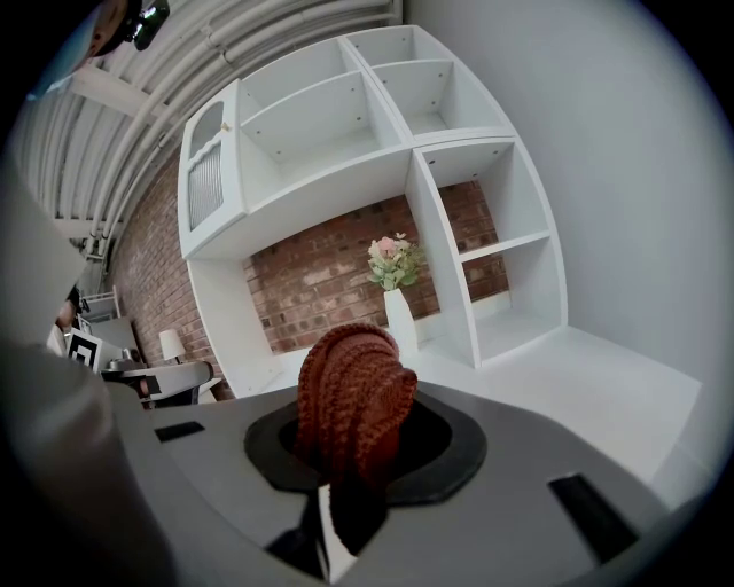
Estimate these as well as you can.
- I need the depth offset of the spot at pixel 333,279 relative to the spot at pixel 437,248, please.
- ~10.5 inches
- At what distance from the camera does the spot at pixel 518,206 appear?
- ~14.1 inches
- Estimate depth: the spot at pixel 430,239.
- ~16.9 inches
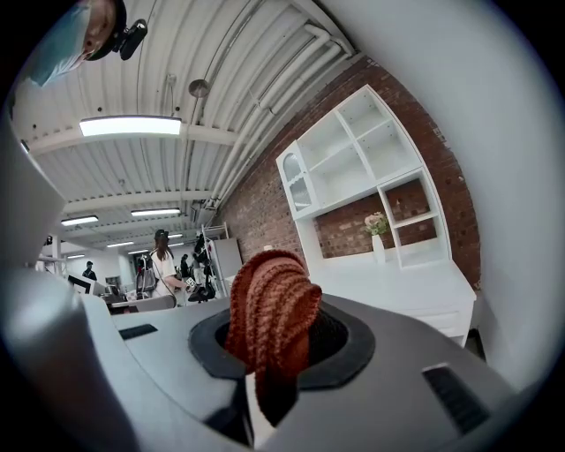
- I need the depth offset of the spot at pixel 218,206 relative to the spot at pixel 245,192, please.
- ~37.7 inches
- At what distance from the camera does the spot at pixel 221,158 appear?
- ~90.5 inches
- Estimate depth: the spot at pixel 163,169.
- ~78.1 inches
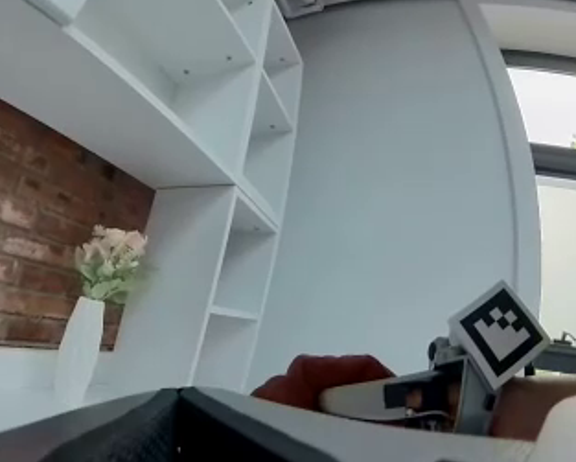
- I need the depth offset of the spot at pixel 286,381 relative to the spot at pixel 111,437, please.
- ~7.7 inches
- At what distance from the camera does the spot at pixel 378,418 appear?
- ~8.1 inches
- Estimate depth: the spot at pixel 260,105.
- ~31.4 inches
